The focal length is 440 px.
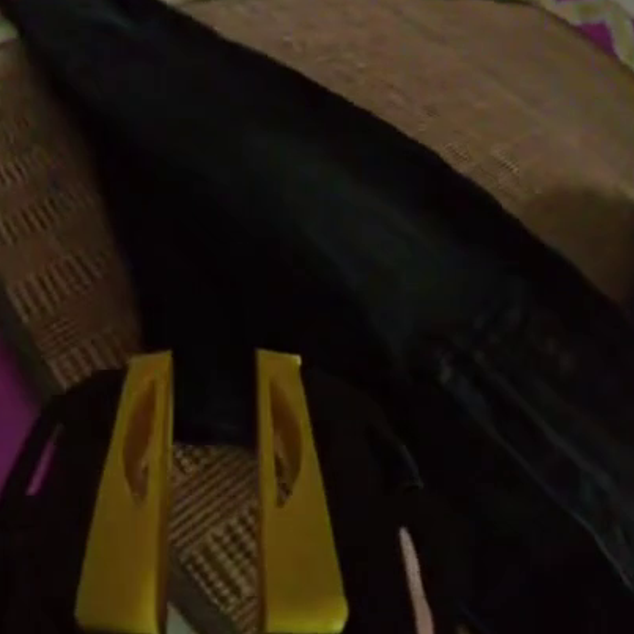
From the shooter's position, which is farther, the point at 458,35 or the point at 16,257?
the point at 458,35

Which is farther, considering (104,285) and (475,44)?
(475,44)

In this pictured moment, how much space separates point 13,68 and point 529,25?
1.231 metres

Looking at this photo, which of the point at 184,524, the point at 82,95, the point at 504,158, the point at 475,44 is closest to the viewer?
the point at 184,524

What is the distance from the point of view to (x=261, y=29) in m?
0.555

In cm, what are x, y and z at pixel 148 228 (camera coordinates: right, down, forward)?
(-11.8, -6.5, 30.0)

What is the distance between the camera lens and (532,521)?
0.230 meters

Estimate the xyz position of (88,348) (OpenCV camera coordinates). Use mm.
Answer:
(-143, 18, 254)

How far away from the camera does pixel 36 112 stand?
1.188 feet

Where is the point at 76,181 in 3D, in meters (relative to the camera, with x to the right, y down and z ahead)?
(-0.194, -0.118, 0.326)

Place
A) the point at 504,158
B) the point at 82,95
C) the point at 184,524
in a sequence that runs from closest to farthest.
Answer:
the point at 184,524 < the point at 82,95 < the point at 504,158

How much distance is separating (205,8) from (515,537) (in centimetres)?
71.2

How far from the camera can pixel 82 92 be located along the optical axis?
1.195 ft

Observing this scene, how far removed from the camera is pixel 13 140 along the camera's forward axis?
0.334 metres

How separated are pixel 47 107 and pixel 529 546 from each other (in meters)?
0.540

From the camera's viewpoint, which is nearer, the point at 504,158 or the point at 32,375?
the point at 32,375

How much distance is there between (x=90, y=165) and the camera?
33.9 cm

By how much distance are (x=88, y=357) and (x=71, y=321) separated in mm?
31

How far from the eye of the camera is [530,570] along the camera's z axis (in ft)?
0.737

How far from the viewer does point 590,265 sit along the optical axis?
1.414 feet

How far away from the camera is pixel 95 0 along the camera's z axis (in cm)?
48.7

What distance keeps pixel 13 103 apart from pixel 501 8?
1.241 m

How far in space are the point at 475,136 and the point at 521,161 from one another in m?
0.064
